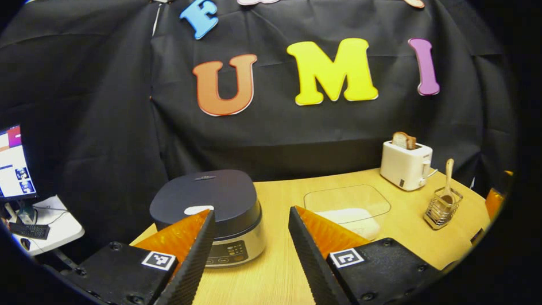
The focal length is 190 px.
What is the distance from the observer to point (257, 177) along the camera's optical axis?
82.6cm

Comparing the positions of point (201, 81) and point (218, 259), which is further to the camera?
point (201, 81)

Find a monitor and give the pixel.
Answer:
[6,161]

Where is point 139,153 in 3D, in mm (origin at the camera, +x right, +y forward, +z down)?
(-654, 745, 25)

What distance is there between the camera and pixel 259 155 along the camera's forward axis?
77.7 centimetres

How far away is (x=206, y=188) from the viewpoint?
357mm

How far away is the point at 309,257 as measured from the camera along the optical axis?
0.087m

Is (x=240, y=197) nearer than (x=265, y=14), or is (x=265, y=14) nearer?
(x=240, y=197)

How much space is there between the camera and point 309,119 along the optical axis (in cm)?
69.2

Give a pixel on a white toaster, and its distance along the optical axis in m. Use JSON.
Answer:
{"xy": [406, 163], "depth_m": 0.478}

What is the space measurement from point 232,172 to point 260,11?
2.543 feet

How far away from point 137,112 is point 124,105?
0.267 feet

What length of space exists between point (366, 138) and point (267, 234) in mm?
542

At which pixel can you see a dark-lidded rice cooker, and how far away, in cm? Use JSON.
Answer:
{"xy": [225, 193], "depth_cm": 33.0}

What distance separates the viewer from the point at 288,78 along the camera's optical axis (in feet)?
2.167

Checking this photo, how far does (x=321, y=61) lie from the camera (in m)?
0.593

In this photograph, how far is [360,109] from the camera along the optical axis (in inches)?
24.59

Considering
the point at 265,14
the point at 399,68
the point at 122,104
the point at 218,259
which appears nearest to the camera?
the point at 218,259

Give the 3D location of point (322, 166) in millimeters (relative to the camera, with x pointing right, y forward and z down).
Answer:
(224, 762, 70)

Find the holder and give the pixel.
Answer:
(442,209)

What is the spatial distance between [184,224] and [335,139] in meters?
0.673
